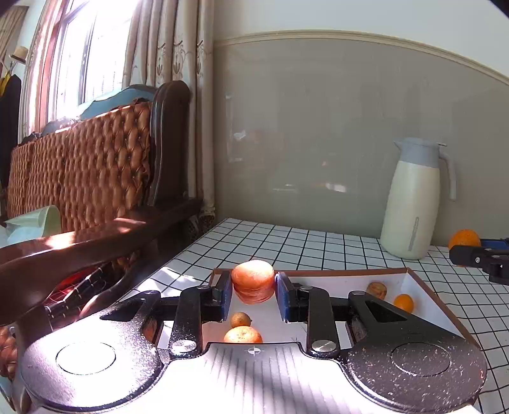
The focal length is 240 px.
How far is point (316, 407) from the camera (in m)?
0.039
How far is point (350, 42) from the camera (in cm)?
47.2
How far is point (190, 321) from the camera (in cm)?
7.4
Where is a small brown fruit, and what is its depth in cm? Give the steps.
Pixel: (240, 319)
Edge pixels: (229, 320), (250, 318)
Apparent size = sqrt((250 - 229)^2 + (320 - 318)^2) = 21 px
Real size ≈ 2.5 cm
Depth = focal length * real size / apparent size = 240 * 2.5 / 21 = 28.6 cm
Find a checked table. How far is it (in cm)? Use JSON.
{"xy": [286, 241], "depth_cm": 55.5}
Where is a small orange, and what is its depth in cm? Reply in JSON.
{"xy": [403, 302], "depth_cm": 28.5}
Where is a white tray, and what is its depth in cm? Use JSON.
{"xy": [426, 294], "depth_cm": 28.2}
